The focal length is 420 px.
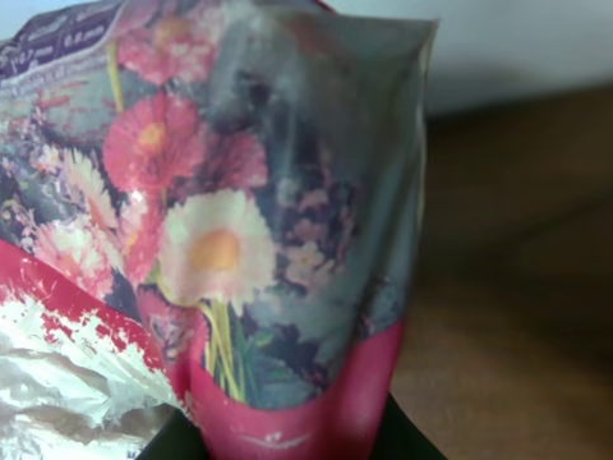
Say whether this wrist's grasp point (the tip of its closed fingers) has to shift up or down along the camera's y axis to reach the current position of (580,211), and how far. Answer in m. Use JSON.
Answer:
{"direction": "up", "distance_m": 0.044}

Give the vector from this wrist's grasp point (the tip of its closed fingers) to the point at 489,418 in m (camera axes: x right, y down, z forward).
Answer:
(0.096, 0.056, 0.110)

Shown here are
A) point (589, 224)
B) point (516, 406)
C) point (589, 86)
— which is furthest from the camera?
point (589, 86)

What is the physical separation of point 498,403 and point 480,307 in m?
0.047

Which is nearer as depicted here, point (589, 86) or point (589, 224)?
point (589, 224)

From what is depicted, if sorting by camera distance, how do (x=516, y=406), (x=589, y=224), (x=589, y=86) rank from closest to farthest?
(x=516, y=406)
(x=589, y=224)
(x=589, y=86)

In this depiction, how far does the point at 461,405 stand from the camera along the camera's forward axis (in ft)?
0.693

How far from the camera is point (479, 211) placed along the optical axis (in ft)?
0.811

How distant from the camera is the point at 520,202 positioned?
241 mm

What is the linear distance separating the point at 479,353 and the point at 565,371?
1.42 inches

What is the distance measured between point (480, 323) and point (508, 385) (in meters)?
0.031

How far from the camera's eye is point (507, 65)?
238 mm

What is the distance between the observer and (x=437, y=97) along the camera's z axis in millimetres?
263

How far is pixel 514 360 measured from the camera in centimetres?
21.1

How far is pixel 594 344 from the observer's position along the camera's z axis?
0.203 meters

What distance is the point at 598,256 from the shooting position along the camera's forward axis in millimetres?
217

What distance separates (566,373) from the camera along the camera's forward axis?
202mm

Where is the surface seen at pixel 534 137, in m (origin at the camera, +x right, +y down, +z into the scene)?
(0.133, -0.054, 0.253)

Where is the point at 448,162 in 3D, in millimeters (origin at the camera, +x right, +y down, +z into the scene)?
(88, -42, 267)

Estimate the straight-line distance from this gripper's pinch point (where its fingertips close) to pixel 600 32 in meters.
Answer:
0.237

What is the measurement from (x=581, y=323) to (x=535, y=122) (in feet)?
0.390

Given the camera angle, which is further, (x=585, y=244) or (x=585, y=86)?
(x=585, y=86)

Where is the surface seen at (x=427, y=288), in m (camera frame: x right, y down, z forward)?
(0.068, 0.033, 0.240)

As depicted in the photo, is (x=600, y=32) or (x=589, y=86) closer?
(x=600, y=32)

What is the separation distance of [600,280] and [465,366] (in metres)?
0.077
